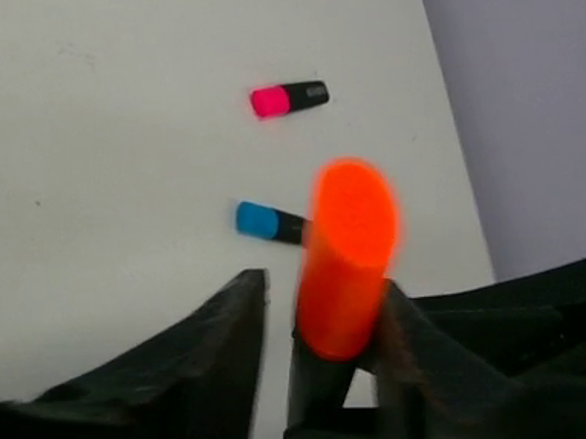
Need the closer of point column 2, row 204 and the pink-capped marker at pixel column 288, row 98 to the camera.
Point column 2, row 204.

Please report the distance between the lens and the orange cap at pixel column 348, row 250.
10.1 cm.

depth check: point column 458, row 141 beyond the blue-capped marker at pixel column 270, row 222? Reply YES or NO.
YES.

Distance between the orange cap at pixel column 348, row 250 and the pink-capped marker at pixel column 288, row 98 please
46.7 cm.

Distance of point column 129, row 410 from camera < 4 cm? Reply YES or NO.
NO.

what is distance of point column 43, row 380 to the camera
36.0 cm.

